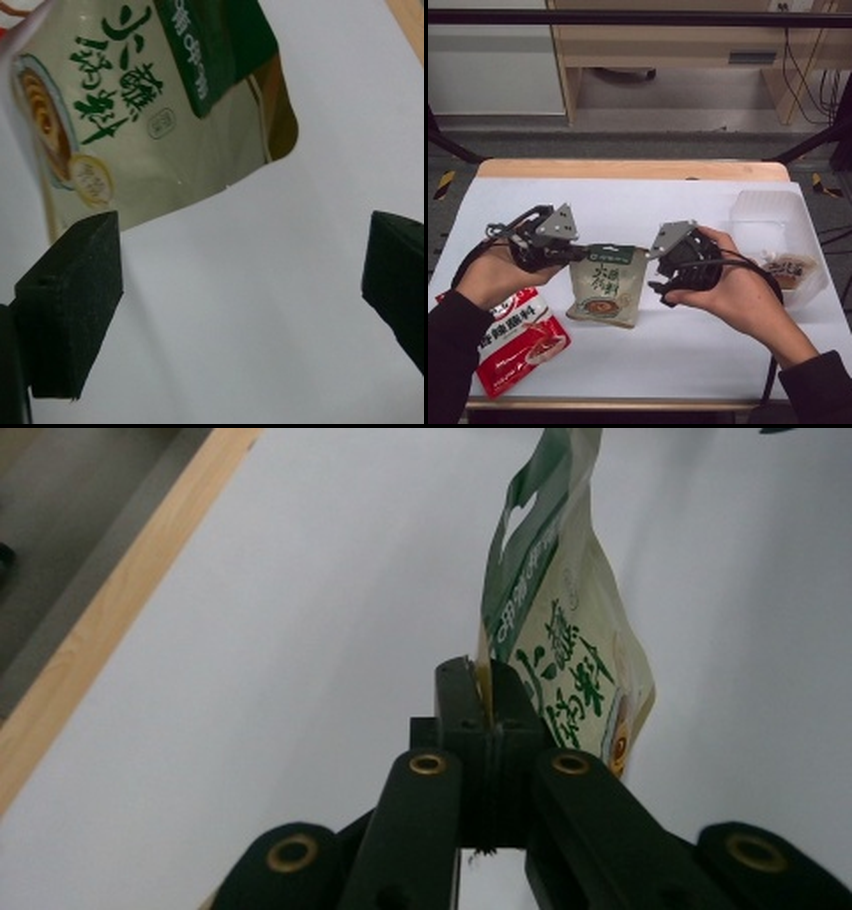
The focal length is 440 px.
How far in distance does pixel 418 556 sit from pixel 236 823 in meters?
0.211

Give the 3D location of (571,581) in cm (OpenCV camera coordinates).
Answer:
(4.4, -2.7, 13.3)

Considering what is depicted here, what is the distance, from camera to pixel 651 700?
0.775 ft

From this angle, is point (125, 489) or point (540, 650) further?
point (125, 489)

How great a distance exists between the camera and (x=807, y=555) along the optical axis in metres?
0.250

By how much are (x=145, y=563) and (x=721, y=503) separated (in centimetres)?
46.5

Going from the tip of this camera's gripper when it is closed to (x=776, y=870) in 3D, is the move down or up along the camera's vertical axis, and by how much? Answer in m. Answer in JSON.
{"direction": "down", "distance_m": 0.017}

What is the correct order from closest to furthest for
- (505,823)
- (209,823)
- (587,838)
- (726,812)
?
(587,838), (505,823), (726,812), (209,823)

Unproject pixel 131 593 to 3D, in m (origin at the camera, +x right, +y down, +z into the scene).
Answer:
(-0.266, -0.068, 0.391)

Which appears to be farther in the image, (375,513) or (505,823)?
(375,513)

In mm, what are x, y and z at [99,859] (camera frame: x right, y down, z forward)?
(-211, 122, 279)

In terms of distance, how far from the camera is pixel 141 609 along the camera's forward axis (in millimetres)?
352

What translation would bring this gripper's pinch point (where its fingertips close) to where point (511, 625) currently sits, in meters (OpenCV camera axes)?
(0.014, -0.020, 0.009)

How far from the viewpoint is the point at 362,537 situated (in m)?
0.328

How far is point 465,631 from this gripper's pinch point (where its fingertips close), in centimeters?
17.0

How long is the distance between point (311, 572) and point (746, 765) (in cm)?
29.8

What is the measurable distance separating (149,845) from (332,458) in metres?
0.319

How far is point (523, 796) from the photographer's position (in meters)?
0.082

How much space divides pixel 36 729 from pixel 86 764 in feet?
0.298

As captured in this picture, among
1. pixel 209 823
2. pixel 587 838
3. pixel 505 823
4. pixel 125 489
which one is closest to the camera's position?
pixel 587 838

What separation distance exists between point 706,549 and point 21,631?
5.638ft

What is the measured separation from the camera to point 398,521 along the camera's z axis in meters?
0.326

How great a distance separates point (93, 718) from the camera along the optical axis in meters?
0.322

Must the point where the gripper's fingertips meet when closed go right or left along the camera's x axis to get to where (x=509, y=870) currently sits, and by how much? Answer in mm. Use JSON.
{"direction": "right", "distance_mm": 33}

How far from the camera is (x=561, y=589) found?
0.131 metres

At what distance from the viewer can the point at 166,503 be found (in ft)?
1.401

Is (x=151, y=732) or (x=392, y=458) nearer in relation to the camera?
(x=151, y=732)
